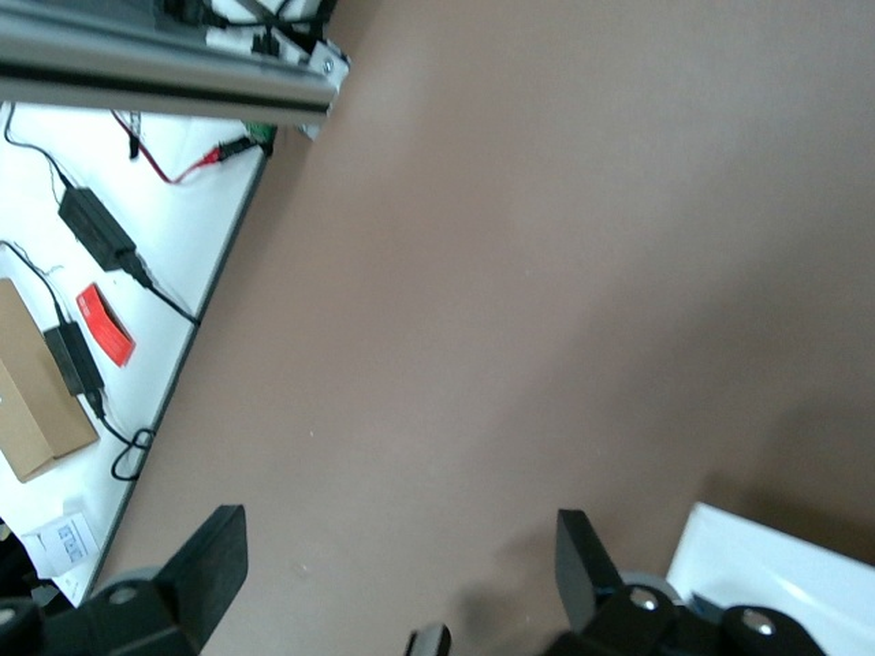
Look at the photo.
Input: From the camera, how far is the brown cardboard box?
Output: I'd estimate 770 millimeters.
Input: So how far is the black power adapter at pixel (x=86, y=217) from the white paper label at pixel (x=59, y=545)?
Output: About 629 millimeters, straight-line.
